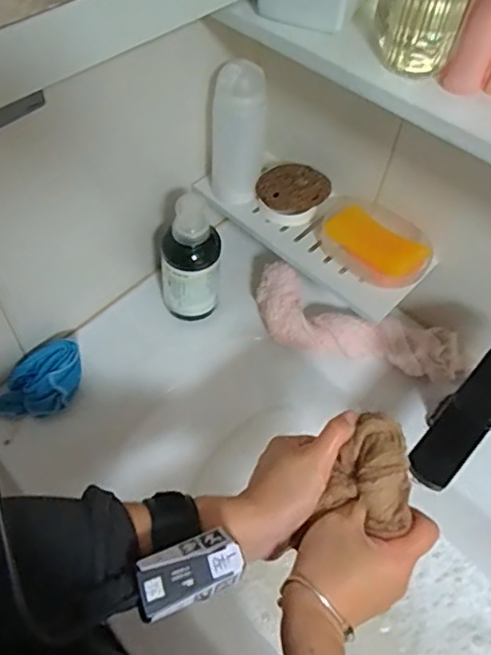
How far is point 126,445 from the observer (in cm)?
67.4

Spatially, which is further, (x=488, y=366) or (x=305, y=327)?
(x=305, y=327)

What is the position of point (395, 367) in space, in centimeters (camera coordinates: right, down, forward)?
(17.7, 4.3, 71.9)

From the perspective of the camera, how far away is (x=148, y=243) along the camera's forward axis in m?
0.708

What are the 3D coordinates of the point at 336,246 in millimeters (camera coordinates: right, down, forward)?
(101, -94, 643)

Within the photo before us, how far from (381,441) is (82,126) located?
0.371 meters

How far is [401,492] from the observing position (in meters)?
0.457

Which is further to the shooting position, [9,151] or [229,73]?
[229,73]

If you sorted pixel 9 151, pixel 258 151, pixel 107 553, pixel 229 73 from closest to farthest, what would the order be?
pixel 107 553, pixel 9 151, pixel 229 73, pixel 258 151

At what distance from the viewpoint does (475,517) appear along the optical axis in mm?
714

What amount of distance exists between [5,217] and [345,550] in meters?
0.392

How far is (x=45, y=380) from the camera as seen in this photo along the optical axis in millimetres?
631

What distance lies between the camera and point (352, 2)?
16.77 inches

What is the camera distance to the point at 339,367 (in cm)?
74.2

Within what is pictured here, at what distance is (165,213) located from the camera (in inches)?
27.19

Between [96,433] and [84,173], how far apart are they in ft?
1.003

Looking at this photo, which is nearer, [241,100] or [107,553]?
[107,553]

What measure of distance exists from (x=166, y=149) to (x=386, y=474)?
1.271ft

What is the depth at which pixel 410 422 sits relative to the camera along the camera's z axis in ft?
2.326

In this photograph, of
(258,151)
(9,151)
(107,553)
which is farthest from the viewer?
(258,151)

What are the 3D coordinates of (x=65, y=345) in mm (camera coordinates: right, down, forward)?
(-209, 19, 643)

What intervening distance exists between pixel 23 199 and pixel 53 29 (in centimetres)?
19.1

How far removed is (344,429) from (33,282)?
349 millimetres
